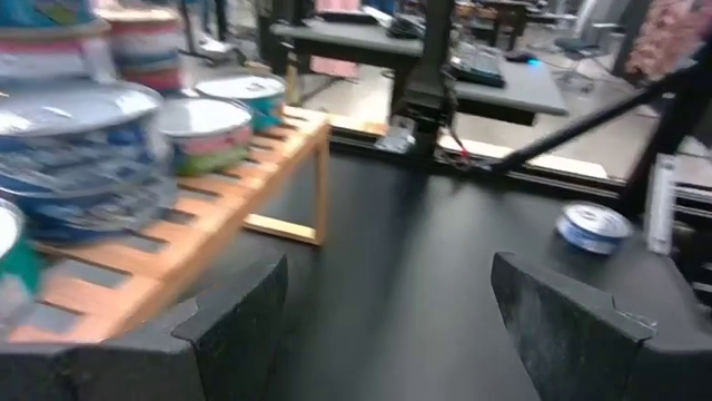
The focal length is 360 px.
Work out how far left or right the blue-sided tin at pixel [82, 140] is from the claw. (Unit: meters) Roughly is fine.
0.14 to the left
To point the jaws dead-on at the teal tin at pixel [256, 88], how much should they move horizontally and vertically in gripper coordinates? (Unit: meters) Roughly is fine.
0.11 to the left, 0.04 up
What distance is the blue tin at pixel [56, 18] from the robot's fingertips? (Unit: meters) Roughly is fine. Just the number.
0.29
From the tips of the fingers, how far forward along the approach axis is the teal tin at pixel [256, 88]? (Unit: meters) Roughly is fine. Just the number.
0.26
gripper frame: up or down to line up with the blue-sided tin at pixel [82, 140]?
up
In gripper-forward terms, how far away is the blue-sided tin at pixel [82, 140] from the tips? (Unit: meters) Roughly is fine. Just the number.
0.07
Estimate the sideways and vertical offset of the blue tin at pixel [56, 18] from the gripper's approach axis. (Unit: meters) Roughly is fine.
0.22 to the left, 0.09 up
